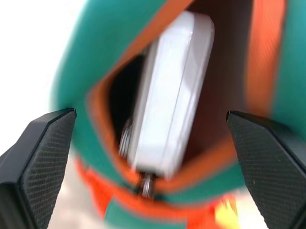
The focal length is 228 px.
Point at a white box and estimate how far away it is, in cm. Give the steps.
Location: (173, 96)
Endpoints: (144, 172), (192, 13)
Size in the image = √((192 - 144)² + (172 - 13)²) = 166 px
True size ≈ 7.6 cm
Depth = focal length × true size / size in the image = 228 × 7.6 / 166 = 10.4 cm
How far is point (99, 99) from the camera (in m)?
0.103
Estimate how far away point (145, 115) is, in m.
0.100
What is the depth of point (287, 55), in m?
0.076
